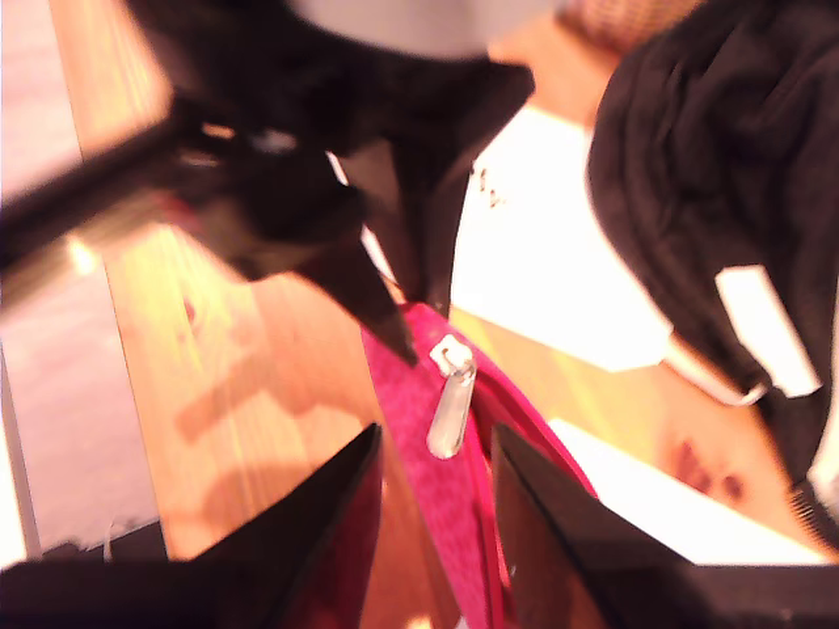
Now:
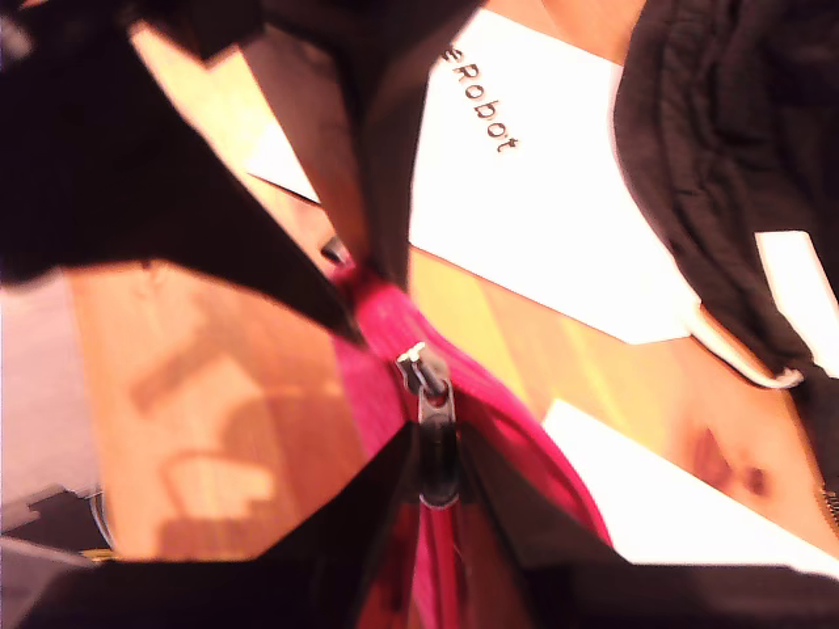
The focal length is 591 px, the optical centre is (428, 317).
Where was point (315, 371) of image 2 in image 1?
[337, 399]
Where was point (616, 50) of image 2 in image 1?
[587, 120]
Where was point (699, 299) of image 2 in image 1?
[671, 330]
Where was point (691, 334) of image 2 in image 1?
[663, 361]
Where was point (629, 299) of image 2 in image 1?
[610, 332]
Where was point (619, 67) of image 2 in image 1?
[589, 136]
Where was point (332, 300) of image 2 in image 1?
moved
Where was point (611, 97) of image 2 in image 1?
[584, 161]
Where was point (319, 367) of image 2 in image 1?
[340, 396]
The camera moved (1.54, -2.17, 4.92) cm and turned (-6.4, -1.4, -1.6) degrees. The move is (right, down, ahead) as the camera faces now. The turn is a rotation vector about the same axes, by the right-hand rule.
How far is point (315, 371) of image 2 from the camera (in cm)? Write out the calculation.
Same point in image 1: (337, 399)
Lens distortion: small
Without the rotation = (337, 399) rotated by (6.4, 1.4, 1.6) degrees = (351, 330)
Disparity in y = 330 - 371 = -41 px
Pixels from centre = 330 - 317 = 13 px
Depth = (focal length × move down - pixels from centre × move ahead) / disparity = (591 × (-2.17) - 13 × 4.92) / (-41) = (-1282.47 - 63.96) / (-41) = -1346.43 / (-41) = 32.8 cm
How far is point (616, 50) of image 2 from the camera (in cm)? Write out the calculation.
Same point in image 1: (587, 120)
Lens distortion: small
Without the rotation = (587, 120) rotated by (6.4, 1.4, 1.6) degrees = (617, 47)
Disparity in y = 47 - 50 = -3 px, too small to triangulate
Estimated depth ≈ 44.7 cm
